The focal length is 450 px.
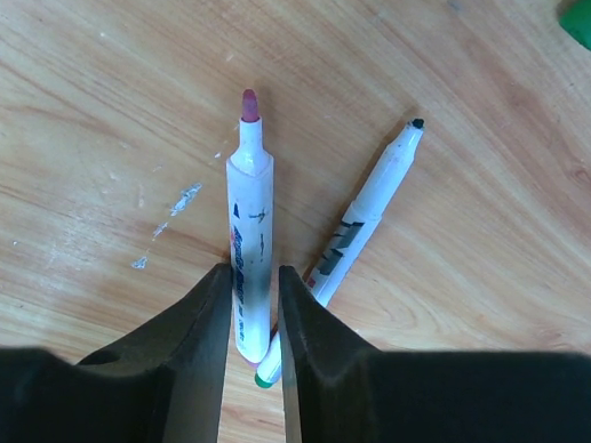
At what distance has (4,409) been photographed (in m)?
0.032

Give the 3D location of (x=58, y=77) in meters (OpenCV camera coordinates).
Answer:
(-0.056, -0.034, 0.102)

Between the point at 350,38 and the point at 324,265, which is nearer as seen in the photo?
the point at 350,38

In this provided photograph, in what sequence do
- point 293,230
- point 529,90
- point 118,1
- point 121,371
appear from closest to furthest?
point 121,371 → point 118,1 → point 529,90 → point 293,230

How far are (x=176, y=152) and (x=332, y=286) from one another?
0.066 m

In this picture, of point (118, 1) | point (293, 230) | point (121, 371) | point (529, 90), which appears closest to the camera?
point (121, 371)

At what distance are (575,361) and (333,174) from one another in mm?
97

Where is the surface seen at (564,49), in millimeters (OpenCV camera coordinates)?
(65, -41, 109)

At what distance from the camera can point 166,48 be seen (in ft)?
0.329

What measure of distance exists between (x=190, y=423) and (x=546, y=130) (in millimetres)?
117

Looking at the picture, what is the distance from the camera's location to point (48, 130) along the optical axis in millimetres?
111

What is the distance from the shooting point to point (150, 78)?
0.343ft

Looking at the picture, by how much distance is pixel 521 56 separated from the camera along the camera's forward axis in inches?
4.31

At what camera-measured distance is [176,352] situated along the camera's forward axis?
78 millimetres

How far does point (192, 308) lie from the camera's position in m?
0.103

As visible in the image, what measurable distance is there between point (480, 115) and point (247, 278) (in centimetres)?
8.2

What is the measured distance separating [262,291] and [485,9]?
0.100m

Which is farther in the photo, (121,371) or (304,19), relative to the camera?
(304,19)

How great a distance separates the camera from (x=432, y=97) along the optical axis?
0.115 meters

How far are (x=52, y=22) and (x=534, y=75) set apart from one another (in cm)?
11.5

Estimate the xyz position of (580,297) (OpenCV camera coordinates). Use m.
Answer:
(0.111, 0.030, 0.179)

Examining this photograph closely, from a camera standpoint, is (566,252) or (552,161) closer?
(552,161)

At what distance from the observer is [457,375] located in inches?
1.33
